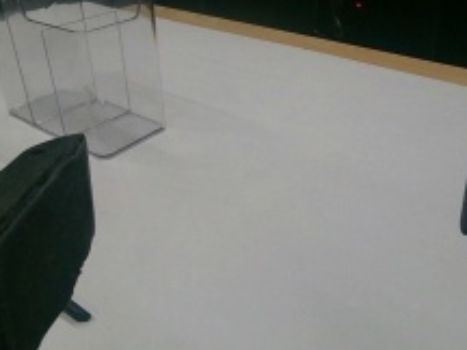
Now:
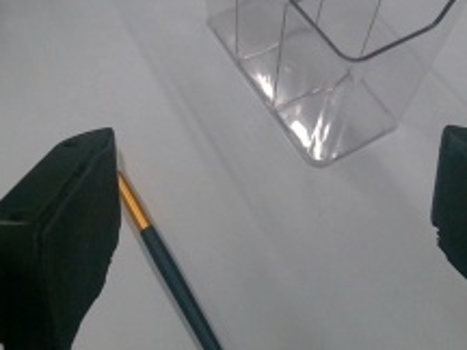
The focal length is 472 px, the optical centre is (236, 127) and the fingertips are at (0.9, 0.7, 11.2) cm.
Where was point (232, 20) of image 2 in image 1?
[27, 108]
